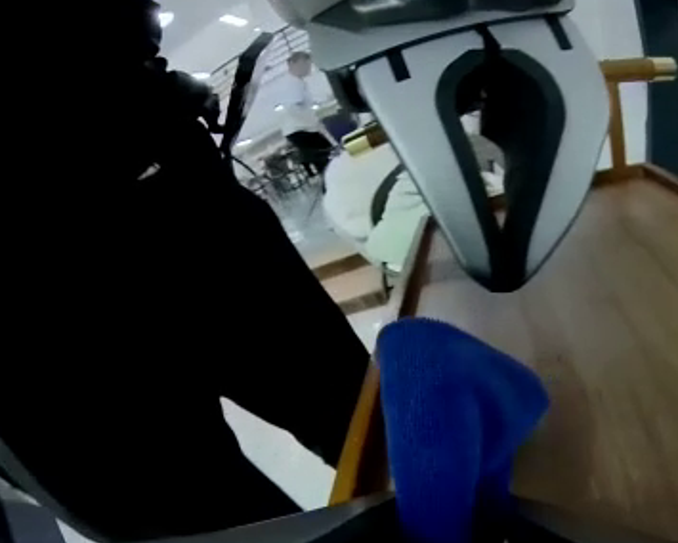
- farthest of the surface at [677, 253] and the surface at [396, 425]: the surface at [677, 253]
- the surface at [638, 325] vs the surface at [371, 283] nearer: the surface at [638, 325]
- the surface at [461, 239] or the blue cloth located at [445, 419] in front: the blue cloth located at [445, 419]
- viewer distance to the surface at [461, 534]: 2.2 inches
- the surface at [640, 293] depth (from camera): 4.6 inches
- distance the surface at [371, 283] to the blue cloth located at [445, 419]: 58.6 inches
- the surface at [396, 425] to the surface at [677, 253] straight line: 9.2 inches
